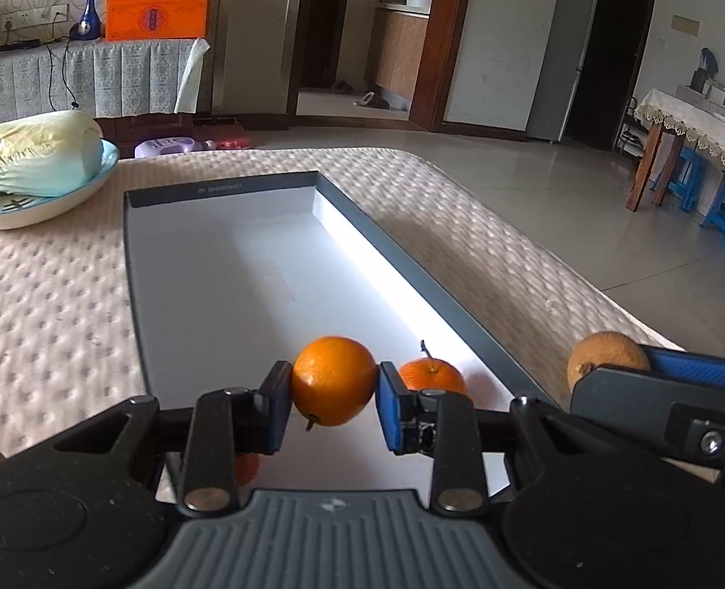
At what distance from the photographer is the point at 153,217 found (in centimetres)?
30.9

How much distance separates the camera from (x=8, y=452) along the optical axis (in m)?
0.15

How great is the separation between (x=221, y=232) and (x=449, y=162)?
6.753 feet

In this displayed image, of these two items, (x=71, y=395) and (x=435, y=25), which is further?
(x=435, y=25)

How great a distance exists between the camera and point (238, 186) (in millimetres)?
339

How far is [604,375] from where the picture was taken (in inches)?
3.51

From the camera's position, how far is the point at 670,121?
173.4 centimetres

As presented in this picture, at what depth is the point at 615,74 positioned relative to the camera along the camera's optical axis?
3035 mm

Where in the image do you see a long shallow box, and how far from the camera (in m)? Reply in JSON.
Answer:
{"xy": [222, 188], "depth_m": 0.333}

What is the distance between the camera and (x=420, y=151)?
2.26 meters

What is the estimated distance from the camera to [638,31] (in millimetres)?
2818

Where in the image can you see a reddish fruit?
(245, 467)

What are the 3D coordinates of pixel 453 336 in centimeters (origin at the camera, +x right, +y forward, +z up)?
(5.4, 25.0, -2.5)

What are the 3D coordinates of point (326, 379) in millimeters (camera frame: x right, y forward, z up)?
(-12, 138, -28)

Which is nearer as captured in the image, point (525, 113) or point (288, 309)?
point (288, 309)

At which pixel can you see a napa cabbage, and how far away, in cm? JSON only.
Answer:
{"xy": [21, 156], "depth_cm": 28.4}

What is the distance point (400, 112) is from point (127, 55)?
6.545 ft

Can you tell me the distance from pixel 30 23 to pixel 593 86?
4.06 metres

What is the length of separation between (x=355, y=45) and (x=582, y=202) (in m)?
2.20

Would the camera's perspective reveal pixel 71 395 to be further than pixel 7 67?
No
